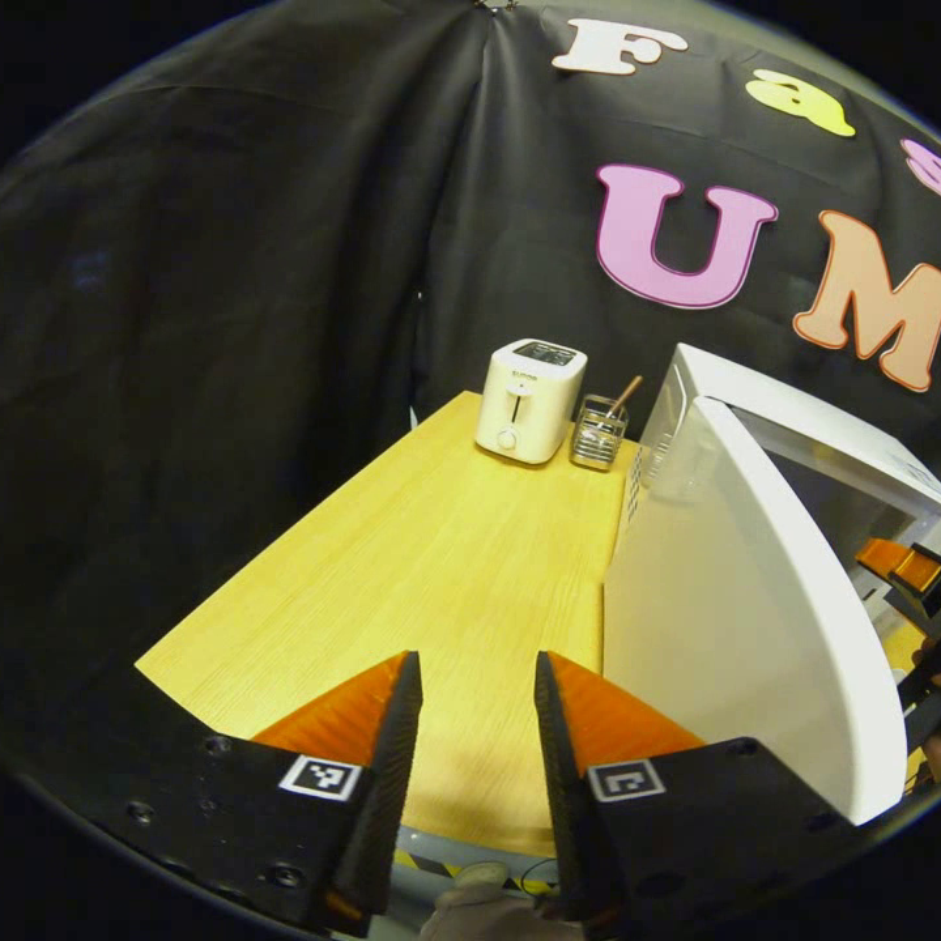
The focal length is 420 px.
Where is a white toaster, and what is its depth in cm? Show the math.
Location: (529, 399)
Edge pixels: (484, 388), (571, 412)
Size in pixels = √((571 − 484)² + (412 − 388)²) = 90 px
Physical size ≈ 12.5 cm
Depth = focal length × physical size ÷ size in pixels = 420 × 12.5 ÷ 90 = 58.3 cm
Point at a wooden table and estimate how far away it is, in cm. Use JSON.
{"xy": [420, 588], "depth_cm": 36.7}
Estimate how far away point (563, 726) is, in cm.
9.1
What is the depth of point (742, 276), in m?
0.530
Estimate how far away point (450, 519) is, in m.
0.461
